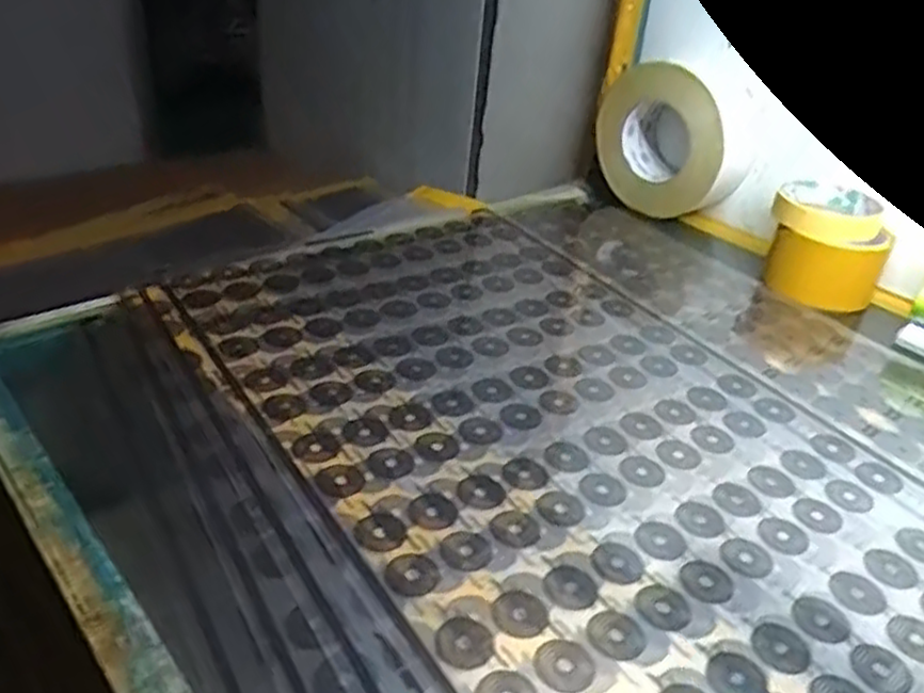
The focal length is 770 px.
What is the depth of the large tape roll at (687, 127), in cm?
73.7
